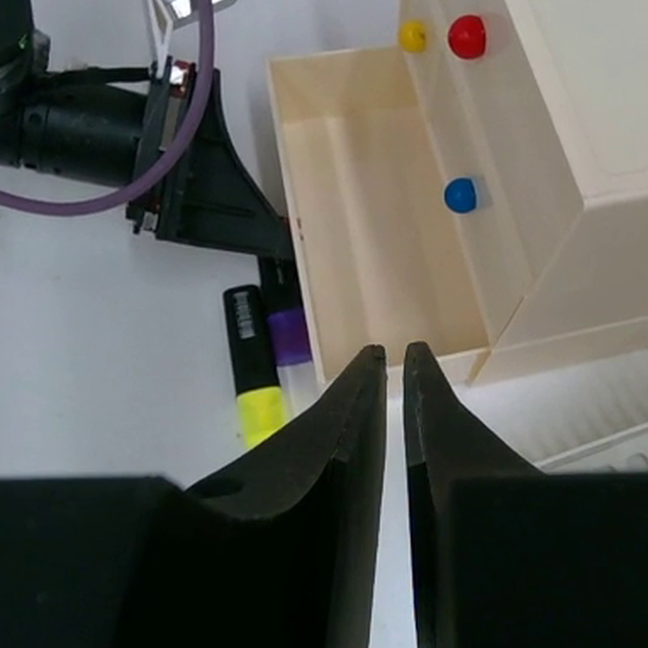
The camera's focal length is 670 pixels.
Q: Someone sees this photo directly on a screen. Which half, right or left, should they look at to find the red knob?
A: right
Q: Placing a thin print of this photo face up on a lightbox and looking down, which side would the red knob appear on: left or right?
A: right
